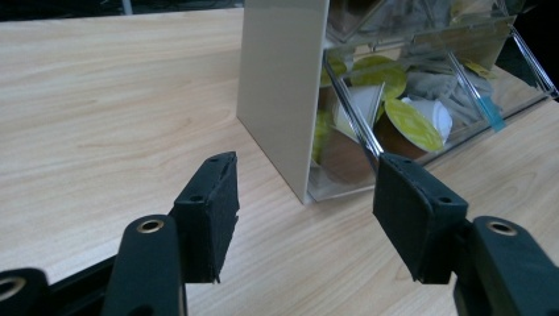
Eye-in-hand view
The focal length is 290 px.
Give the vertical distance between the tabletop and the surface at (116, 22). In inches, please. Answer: 0.0 in
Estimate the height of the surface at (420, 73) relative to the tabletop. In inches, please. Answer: 3.0 in
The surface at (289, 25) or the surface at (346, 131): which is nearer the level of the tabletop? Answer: the surface at (346, 131)
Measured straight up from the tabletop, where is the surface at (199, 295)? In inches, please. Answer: 0.0 in
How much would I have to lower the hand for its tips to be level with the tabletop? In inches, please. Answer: 4.7 in
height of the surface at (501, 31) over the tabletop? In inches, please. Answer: 4.3 in
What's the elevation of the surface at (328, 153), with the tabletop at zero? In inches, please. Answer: 2.1 in
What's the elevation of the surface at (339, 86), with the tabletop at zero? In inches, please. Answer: 4.4 in
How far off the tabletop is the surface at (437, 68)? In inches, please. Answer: 3.3 in
